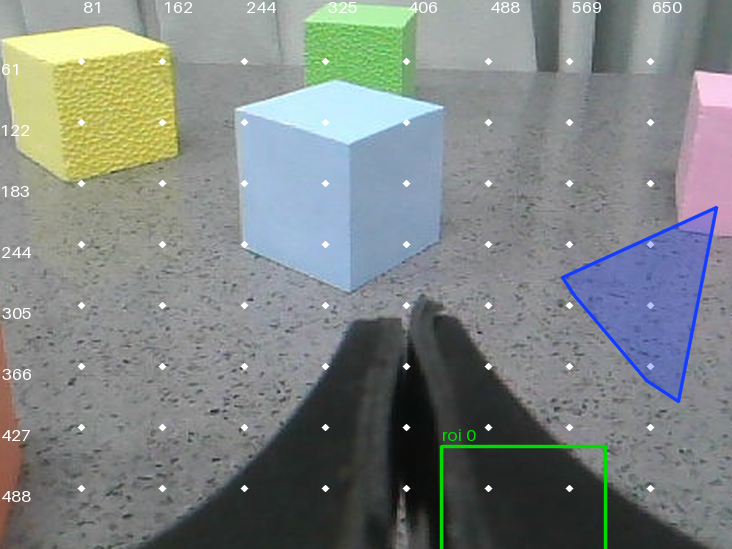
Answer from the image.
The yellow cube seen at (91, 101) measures 8 centimeters across.
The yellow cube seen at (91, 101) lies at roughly 41 centimeters from the camera.
